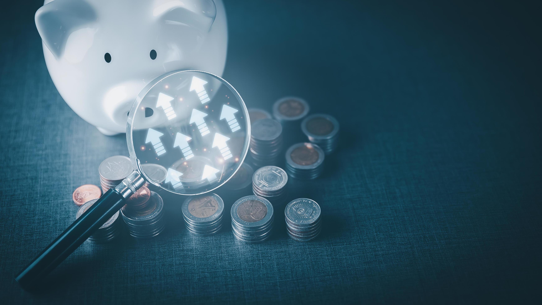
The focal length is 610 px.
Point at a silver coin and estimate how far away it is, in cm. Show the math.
Position in the image: (89, 205)
Edge pixels: (80, 207), (114, 221)
Apparent size = sqrt((114 - 80)**2 + (221 - 207)**2) = 37 px
Actual size ~ 2.2 cm
Distance = focal length * actual size / apparent size = 610 * 2.2 / 37 = 36.3 cm
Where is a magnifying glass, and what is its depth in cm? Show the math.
Position in the image: (170, 143)
Edge pixels: (20, 285), (233, 89)
Apparent size = sqrt((233 - 20)**2 + (285 - 89)**2) = 289 px
Actual size ~ 17.8 cm
Distance = focal length * actual size / apparent size = 610 * 17.8 / 289 = 37.6 cm
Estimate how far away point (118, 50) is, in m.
0.337
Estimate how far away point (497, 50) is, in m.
0.488
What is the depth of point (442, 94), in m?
0.456
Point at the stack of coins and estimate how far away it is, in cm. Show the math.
Position in the image: (252, 219)
Edge pixels: (250, 243), (253, 196)
Apparent size = sqrt((253 - 250)**2 + (243 - 196)**2) = 47 px
Actual size ~ 2.8 cm
Distance = focal length * actual size / apparent size = 610 * 2.8 / 47 = 36.3 cm
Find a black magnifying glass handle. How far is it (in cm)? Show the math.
Position in the image: (79, 231)
Edge pixels: (20, 285), (140, 175)
Apparent size = sqrt((140 - 20)**2 + (285 - 175)**2) = 163 px
Actual size ~ 8.8 cm
Distance = focal length * actual size / apparent size = 610 * 8.8 / 163 = 32.9 cm
